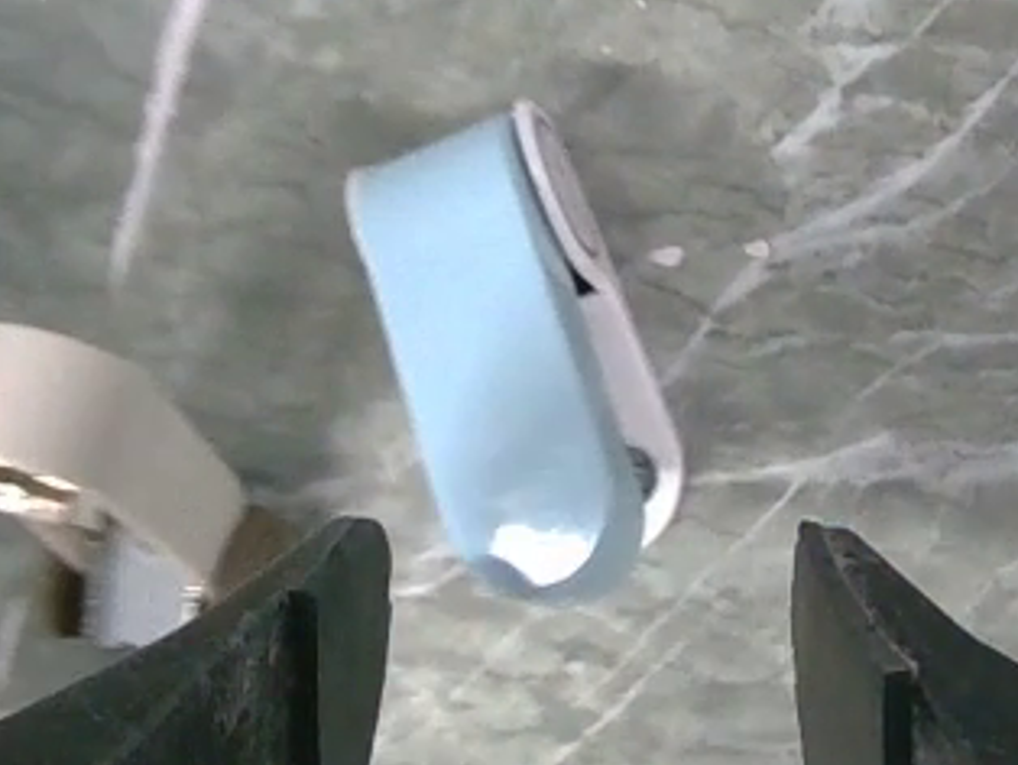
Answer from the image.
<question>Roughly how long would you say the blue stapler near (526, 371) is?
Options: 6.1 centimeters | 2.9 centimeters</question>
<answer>6.1 centimeters</answer>
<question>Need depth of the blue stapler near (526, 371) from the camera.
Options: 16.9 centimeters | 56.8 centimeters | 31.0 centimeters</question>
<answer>16.9 centimeters</answer>
